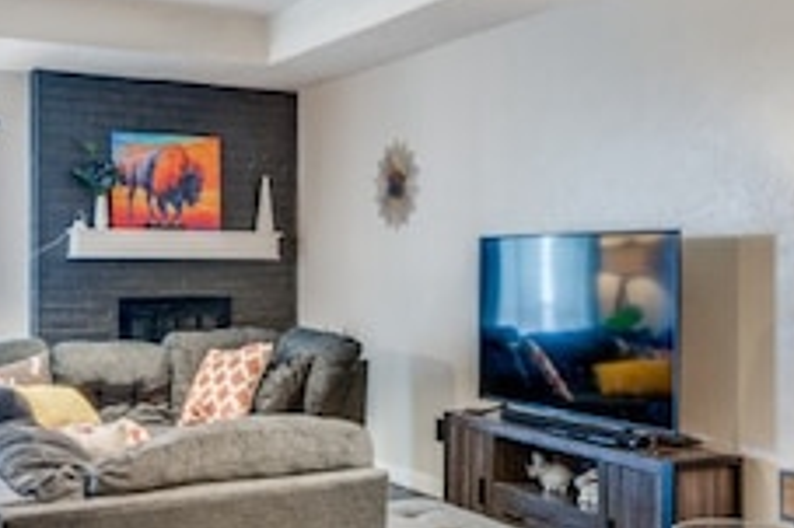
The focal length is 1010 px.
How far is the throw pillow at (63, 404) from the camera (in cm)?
478.1
